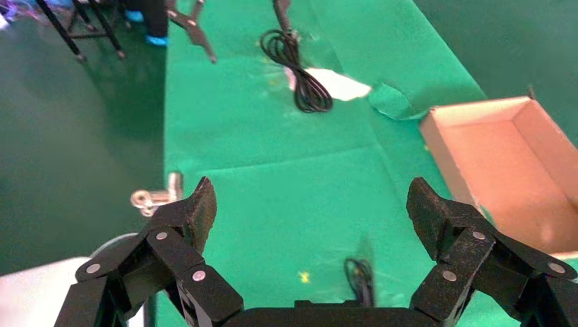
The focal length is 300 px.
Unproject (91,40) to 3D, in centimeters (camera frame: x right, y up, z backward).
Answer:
(-109.4, 69.4, -161.5)

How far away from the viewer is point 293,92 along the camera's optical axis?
533 millimetres

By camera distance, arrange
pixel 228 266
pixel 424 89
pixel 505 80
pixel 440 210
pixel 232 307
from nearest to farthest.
pixel 232 307 < pixel 440 210 < pixel 228 266 < pixel 424 89 < pixel 505 80

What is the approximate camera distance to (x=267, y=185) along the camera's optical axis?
0.429 metres

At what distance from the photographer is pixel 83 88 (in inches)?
55.62

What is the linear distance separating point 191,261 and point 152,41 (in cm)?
181.5

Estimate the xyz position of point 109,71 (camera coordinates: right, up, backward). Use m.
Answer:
(-0.916, 0.483, -1.487)

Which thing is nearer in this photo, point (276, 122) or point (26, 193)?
point (276, 122)

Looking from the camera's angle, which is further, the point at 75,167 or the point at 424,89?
the point at 75,167

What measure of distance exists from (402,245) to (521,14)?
227.4 centimetres

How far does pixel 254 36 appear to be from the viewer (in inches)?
24.50

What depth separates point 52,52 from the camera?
5.084ft

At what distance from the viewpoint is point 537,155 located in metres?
0.475

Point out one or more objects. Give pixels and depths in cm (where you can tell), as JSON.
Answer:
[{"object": "brown cardboard box", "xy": [504, 171], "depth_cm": 45.8}, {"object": "power cord", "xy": [299, 74]}, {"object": "thin black cable", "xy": [360, 272]}]

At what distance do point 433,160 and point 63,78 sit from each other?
67.59 inches

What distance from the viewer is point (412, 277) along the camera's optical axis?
36.5 centimetres

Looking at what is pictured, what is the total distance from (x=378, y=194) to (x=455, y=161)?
11.8cm

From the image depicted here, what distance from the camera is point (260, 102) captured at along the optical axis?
0.517 metres
